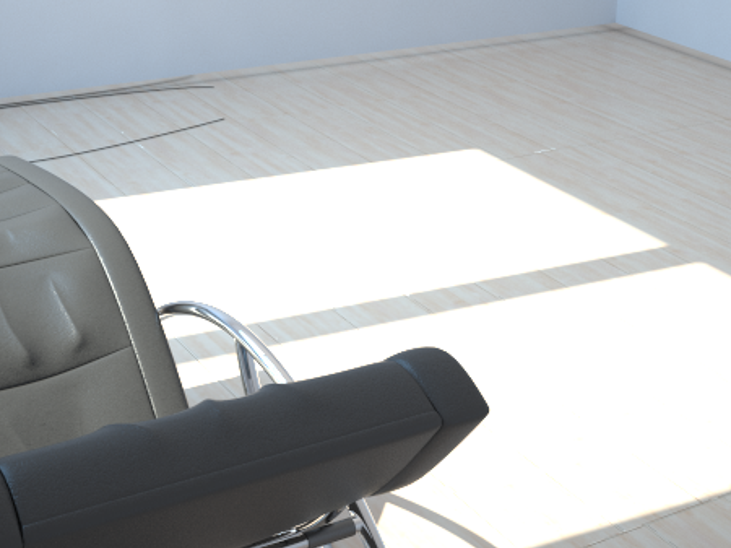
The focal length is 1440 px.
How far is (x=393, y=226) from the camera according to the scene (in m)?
5.15

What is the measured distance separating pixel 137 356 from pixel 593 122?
3721 mm

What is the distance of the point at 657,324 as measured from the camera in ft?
14.5

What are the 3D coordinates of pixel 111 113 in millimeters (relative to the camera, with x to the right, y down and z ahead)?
(-1108, -706, 6366)

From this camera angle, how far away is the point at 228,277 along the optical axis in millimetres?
4717

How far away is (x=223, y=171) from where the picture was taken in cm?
567

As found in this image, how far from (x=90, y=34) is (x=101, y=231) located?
3.50 m

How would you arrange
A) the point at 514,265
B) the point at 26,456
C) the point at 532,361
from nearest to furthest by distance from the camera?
1. the point at 26,456
2. the point at 532,361
3. the point at 514,265

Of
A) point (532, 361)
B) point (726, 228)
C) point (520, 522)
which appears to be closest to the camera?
point (520, 522)

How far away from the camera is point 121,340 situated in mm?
3055

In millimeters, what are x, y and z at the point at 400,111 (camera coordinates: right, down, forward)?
(158, -732, 6461)

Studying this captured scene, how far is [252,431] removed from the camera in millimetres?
1895

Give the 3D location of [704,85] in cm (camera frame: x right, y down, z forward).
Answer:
(167, -93, 696)

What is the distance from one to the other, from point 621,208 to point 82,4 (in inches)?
104

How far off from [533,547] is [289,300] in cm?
149

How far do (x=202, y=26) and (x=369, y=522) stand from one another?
4.62m

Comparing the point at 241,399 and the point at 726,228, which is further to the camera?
the point at 726,228

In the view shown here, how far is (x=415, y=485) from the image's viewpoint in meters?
3.55

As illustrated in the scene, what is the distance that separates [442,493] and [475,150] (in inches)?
105

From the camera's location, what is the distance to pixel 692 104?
21.8ft

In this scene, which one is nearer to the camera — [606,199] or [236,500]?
[236,500]

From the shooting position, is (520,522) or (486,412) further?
(520,522)

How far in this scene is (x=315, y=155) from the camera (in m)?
5.87
